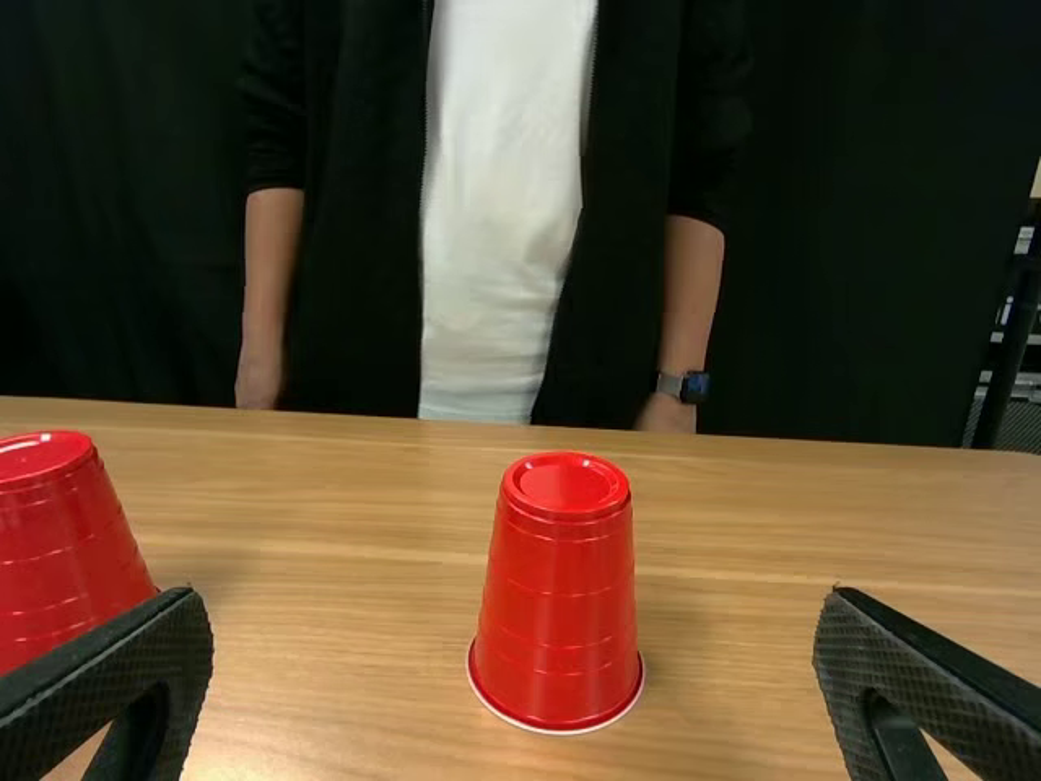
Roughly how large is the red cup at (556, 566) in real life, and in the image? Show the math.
Real size ≈ 13.6 cm
Edges: (556, 453), (556, 733)
Apparent size = 733 - 453 = 280 px
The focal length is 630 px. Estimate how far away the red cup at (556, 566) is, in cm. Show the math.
Distance = focal length * real size / apparent size = 630 * 13.6 / 280 = 30.6 cm
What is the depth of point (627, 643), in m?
0.313
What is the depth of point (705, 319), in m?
0.697
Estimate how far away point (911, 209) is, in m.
0.817
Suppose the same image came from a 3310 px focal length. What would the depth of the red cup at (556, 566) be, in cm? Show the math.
Distance = focal length * real size / apparent size = 3310 * 13.6 / 280 = 160.8 cm
